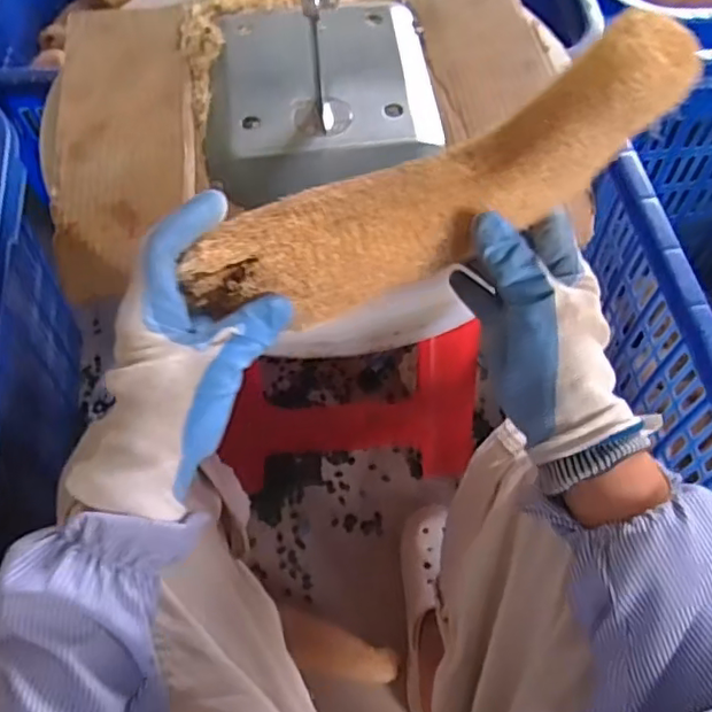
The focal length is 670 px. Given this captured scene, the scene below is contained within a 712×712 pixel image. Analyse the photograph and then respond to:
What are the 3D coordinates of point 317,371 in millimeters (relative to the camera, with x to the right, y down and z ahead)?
(-58, 24, 1034)

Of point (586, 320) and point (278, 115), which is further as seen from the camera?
point (278, 115)

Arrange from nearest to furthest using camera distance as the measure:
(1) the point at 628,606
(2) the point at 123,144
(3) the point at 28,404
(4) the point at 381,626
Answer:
1. (1) the point at 628,606
2. (2) the point at 123,144
3. (3) the point at 28,404
4. (4) the point at 381,626

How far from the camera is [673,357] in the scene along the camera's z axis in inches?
27.91

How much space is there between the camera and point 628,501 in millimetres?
356

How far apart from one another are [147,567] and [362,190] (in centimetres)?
24.0

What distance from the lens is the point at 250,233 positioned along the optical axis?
1.246 ft

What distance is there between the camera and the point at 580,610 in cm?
37.0

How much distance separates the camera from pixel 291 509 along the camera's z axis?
3.018 feet

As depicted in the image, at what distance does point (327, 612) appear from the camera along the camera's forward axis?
0.86 meters

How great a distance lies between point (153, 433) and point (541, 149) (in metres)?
0.26

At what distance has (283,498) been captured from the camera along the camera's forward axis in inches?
36.59

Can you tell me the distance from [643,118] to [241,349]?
0.791 ft

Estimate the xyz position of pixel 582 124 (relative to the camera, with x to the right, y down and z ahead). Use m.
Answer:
(0.120, -0.122, 0.356)

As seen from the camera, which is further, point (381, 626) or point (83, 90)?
point (381, 626)

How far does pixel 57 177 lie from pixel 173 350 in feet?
0.88

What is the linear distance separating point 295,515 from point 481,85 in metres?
0.59

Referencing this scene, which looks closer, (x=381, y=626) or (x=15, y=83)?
(x=15, y=83)

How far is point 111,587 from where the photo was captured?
1.087 feet

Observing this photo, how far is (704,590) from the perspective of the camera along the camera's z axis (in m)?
0.34

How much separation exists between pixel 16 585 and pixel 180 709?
0.567ft

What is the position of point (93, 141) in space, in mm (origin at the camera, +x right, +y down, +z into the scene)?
(-213, -174, 556)

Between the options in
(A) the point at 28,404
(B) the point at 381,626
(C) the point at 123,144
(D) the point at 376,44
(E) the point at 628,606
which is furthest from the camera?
(B) the point at 381,626
